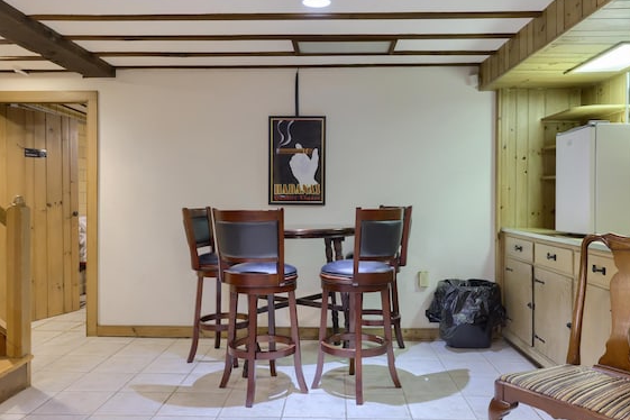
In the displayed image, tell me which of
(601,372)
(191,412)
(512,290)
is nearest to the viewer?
(601,372)

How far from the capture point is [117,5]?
2639 mm

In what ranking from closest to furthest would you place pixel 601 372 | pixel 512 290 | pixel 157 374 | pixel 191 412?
1. pixel 601 372
2. pixel 191 412
3. pixel 157 374
4. pixel 512 290

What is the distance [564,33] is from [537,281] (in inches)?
60.5

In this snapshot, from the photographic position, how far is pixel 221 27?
3009 mm

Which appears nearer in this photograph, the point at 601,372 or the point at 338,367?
the point at 601,372

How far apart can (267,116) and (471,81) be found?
1.64 m

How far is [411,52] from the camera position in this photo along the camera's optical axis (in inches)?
139

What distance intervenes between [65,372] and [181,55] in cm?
231

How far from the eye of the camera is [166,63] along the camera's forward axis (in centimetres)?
378

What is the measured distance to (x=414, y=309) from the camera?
12.8 feet

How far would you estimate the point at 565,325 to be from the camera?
9.26 ft

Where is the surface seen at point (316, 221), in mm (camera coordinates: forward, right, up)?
(3894, 8, -94)

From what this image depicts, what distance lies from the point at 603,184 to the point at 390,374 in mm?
1657

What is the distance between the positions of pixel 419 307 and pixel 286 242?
1179 millimetres

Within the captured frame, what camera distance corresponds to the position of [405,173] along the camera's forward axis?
3.90 meters

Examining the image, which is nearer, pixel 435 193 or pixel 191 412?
pixel 191 412

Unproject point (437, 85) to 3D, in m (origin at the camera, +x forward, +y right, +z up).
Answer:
(3.89, 0.97, 0.99)

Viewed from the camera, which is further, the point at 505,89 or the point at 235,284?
the point at 505,89

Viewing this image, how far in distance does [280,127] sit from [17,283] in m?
2.12

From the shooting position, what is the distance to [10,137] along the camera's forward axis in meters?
4.19

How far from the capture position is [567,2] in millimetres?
2488

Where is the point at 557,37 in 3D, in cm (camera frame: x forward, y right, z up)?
(264, 130, 92)
